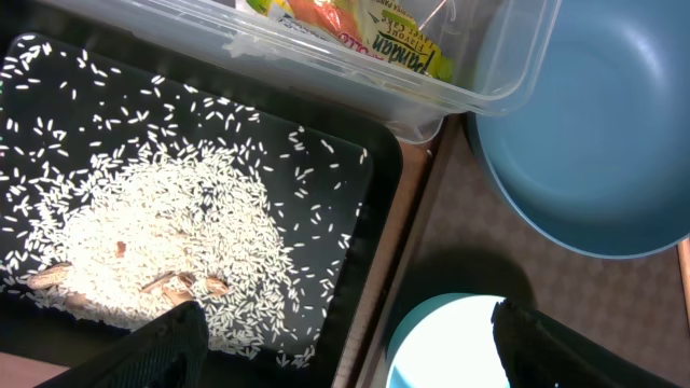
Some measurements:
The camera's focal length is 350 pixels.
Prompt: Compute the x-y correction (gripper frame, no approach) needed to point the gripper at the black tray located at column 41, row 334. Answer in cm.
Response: left: 19.1 / down: 10.2

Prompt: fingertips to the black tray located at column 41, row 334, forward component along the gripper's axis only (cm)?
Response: 8.5

